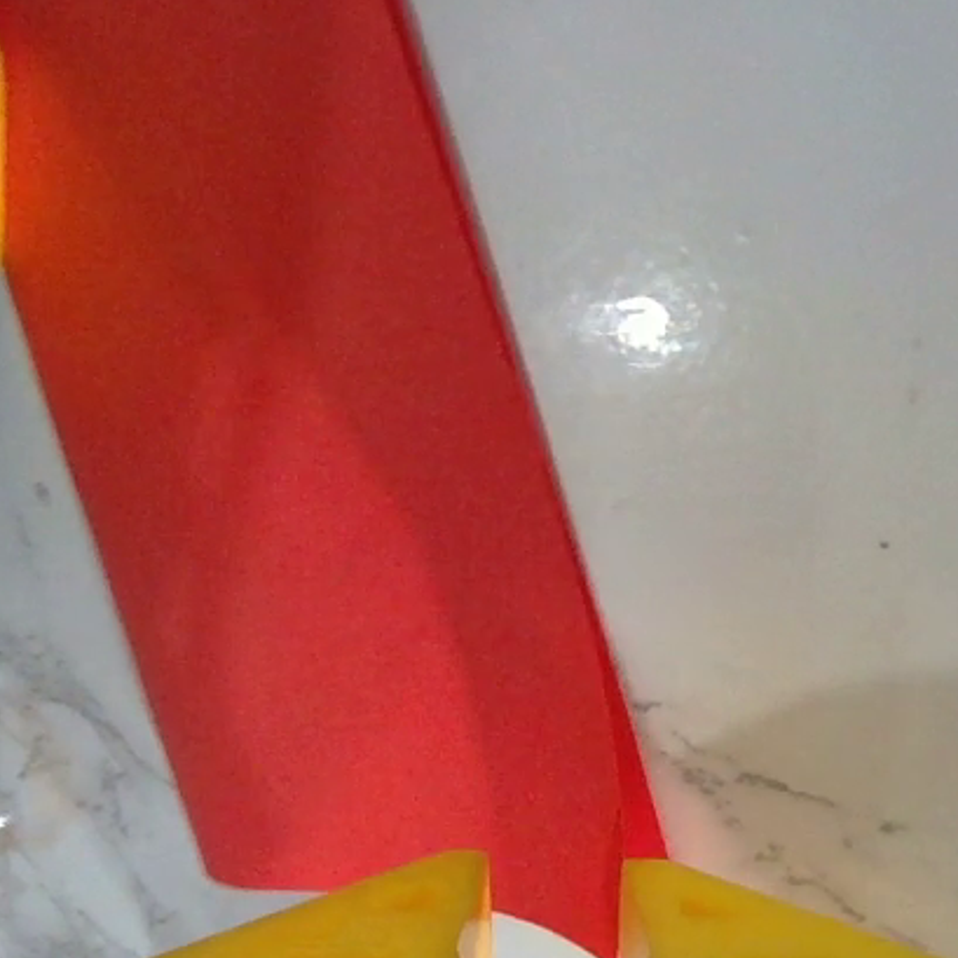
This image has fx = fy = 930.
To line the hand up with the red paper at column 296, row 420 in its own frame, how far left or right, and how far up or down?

left 3.3 cm, then up 3.8 cm

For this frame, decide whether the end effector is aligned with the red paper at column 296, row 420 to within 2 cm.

no

